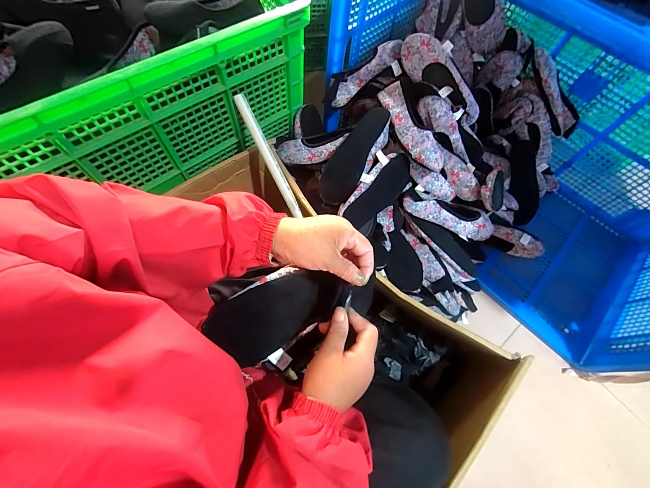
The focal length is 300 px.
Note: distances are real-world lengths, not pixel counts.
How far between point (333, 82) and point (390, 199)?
0.352 metres

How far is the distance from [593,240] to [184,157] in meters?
1.283

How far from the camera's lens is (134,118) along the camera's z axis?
53.1 centimetres

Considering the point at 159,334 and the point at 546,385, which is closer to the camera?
the point at 159,334

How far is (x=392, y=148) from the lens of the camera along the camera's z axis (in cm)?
76.0

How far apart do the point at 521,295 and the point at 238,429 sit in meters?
0.906

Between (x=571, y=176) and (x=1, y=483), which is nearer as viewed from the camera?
(x=1, y=483)

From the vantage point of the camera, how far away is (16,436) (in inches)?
6.84

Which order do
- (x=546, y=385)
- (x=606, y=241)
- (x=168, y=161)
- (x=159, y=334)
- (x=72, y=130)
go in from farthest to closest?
1. (x=606, y=241)
2. (x=546, y=385)
3. (x=168, y=161)
4. (x=72, y=130)
5. (x=159, y=334)

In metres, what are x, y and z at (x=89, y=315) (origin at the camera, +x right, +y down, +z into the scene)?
(-0.193, 0.058, 0.245)

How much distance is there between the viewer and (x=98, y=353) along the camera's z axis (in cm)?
25.6

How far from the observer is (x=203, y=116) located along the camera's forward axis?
0.622 metres

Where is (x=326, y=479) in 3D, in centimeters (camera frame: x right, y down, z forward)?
(0.2, 22.2, 28.2)

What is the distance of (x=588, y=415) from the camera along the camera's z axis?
80.7 cm

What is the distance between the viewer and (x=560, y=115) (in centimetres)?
88.4

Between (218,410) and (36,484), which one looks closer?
(36,484)

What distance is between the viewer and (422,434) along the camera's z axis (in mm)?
404

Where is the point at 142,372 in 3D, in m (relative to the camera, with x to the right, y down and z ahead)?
(-0.162, 0.114, 0.266)

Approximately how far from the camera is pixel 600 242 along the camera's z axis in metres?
1.017

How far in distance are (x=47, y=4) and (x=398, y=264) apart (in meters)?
0.892

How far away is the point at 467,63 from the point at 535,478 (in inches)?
46.21

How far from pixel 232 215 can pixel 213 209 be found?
0.145 ft

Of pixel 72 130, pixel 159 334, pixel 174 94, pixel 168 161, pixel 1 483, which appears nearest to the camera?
pixel 1 483
